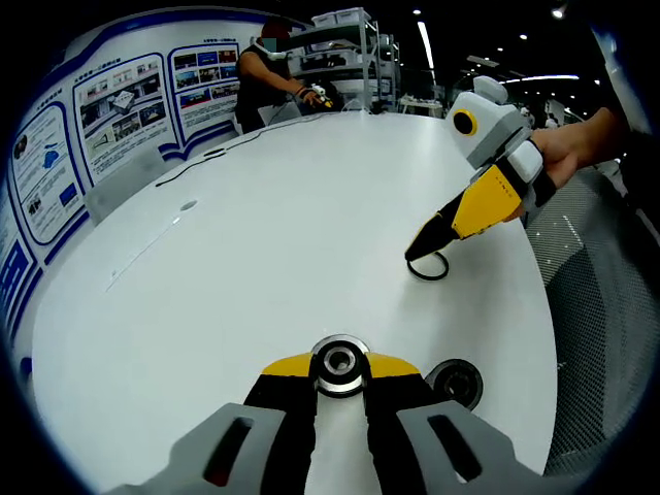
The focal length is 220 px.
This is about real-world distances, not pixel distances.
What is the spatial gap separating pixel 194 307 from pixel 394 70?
3648mm

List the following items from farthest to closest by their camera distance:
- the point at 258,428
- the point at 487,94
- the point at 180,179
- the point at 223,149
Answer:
the point at 223,149, the point at 180,179, the point at 487,94, the point at 258,428

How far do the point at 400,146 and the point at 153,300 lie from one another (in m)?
0.635

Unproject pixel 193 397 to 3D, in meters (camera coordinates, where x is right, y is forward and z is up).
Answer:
(-0.113, 0.117, -0.115)

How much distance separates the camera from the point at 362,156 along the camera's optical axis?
47.9 centimetres

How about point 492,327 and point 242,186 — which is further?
point 242,186

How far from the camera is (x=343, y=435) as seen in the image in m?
0.102

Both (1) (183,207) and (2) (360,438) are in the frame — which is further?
(1) (183,207)

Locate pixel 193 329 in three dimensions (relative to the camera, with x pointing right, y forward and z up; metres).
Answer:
(-0.135, 0.166, -0.073)

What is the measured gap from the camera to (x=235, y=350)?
0.152 metres

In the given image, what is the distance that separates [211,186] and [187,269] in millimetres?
295

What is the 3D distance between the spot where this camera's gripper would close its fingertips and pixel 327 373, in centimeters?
1.9

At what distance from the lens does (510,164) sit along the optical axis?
0.306ft

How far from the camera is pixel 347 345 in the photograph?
13.5 centimetres

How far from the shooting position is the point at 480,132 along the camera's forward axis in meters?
0.144

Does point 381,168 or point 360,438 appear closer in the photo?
point 360,438

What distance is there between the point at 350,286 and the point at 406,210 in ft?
0.493

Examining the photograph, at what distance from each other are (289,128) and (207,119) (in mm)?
1519

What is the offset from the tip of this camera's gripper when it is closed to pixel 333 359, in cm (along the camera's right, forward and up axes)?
(-0.5, 1.3, -1.0)

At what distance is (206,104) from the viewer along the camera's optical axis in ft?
5.157

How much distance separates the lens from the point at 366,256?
224 millimetres

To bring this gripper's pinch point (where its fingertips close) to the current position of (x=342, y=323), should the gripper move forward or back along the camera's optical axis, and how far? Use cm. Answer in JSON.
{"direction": "forward", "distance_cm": 5.3}

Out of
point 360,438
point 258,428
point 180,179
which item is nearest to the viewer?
point 258,428

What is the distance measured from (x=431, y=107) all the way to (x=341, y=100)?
3218 millimetres

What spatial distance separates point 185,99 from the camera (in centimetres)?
131.6

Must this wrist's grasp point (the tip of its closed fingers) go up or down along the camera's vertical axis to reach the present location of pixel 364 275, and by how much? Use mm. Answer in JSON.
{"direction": "up", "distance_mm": 37}

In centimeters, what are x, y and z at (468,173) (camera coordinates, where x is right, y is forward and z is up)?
(28.8, 39.0, 17.2)
